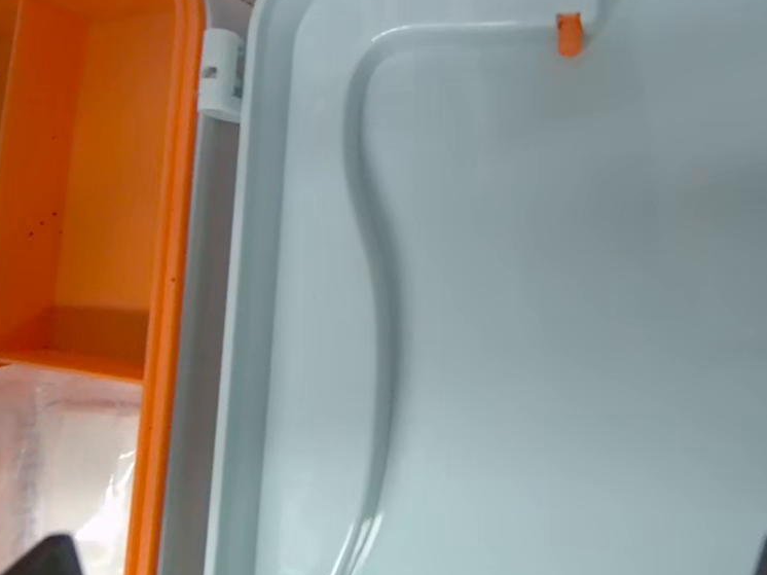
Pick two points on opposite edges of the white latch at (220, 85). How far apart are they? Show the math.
Physical size ≈ 2.1 cm
Edges: (219, 118), (224, 29)
Apparent size = √((224 − 219)² + (118 − 29)²) = 89 px
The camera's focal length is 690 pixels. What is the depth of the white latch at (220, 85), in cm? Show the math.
Distance from the camera = focal length × physical size / apparent size = 690 × 2.1 / 89 = 16.3 cm
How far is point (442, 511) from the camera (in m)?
0.164
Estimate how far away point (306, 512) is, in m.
0.168
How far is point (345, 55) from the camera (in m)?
0.181
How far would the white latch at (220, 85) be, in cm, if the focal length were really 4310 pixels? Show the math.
Distance from the camera = focal length × physical size / apparent size = 4310 × 2.1 / 89 = 101.7 cm
